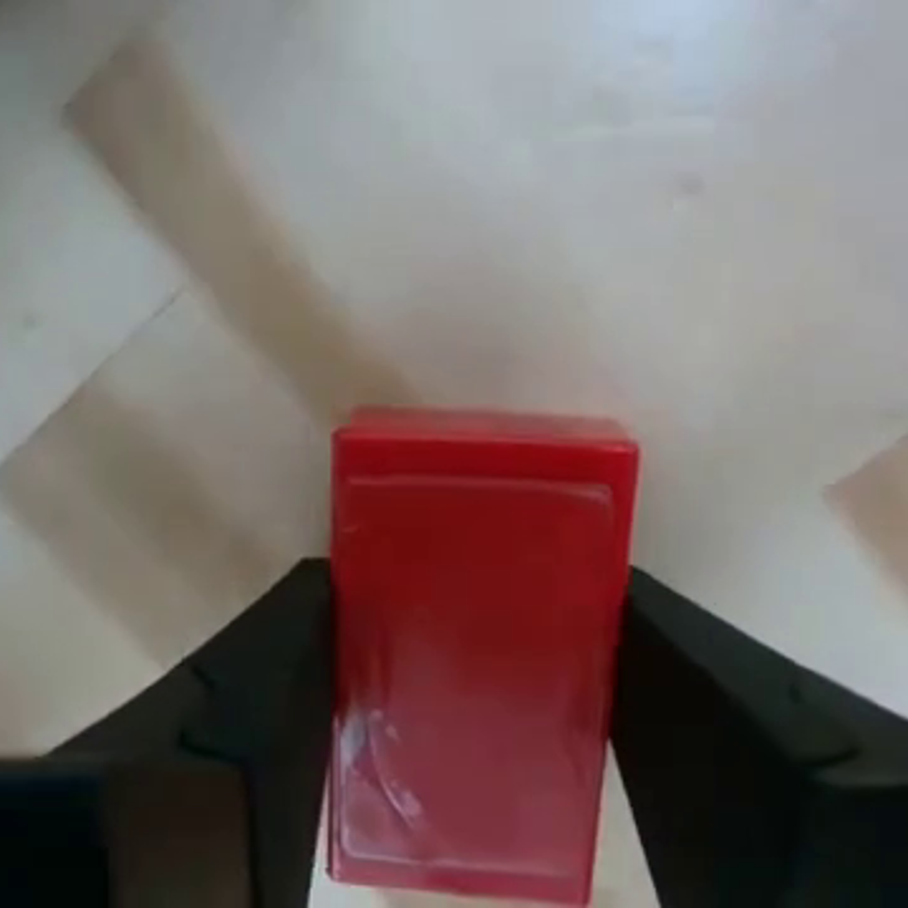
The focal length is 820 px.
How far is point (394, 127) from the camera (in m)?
0.096
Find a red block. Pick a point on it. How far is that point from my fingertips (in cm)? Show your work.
Where the fingertips would meet: at (471, 599), depth ~ 10.9 cm
Red block: at (480, 644), depth ~ 8.9 cm
Forward = object depth - fingertip depth = 8.9 - 10.9 = -2.0 cm
Right of the fingertips ~ -0.1 cm
Down from the fingertips ~ 0.1 cm
Distance = sqrt(forward**2 + right**2 + down**2) = sqrt((-2.0)**2 + (-0.1)**2 + 0.1**2) = 2.0 cm
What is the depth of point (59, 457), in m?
0.109
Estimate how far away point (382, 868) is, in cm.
9.5
